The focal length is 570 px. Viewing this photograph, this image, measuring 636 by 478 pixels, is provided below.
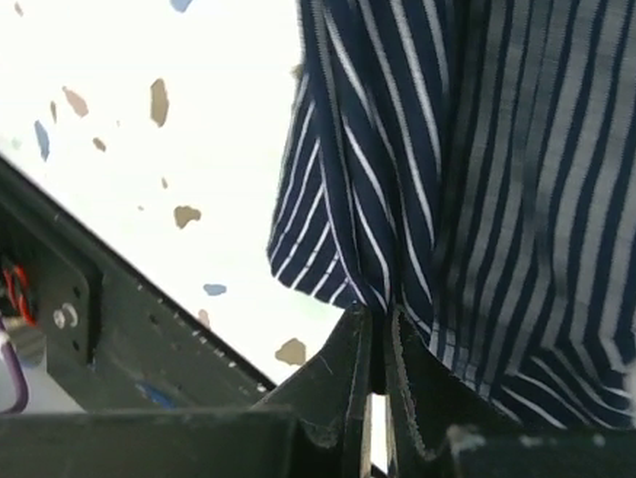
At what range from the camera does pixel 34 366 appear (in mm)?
404

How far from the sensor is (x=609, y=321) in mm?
142

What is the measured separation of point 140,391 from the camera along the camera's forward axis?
1.050 feet

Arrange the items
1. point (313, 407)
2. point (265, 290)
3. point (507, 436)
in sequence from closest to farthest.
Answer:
point (507, 436), point (313, 407), point (265, 290)

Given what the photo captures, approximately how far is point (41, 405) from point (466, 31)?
1.296 ft

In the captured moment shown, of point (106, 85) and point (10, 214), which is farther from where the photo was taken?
point (10, 214)

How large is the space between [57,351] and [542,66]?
0.337 m

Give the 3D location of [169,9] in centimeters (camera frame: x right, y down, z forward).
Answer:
(-5.4, -8.4, 21.7)

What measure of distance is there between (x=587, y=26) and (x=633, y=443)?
0.396 ft

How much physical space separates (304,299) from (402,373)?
0.127 m

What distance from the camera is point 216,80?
214mm

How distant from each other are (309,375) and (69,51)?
0.228 metres

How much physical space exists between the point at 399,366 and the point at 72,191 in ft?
0.836

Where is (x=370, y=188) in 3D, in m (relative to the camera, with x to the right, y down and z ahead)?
(0.012, -0.011, 0.131)

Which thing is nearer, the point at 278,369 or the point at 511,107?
the point at 511,107

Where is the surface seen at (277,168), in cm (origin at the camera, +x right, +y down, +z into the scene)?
(-1.4, -2.5, 20.8)

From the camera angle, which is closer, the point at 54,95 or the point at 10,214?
the point at 54,95

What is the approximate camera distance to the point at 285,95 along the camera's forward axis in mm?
194

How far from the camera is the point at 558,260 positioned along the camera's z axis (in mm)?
144

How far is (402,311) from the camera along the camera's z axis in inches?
5.33

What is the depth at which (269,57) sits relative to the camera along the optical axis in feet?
0.636

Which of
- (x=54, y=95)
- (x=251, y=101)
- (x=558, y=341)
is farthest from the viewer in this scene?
(x=54, y=95)

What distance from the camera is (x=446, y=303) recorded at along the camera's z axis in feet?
0.562
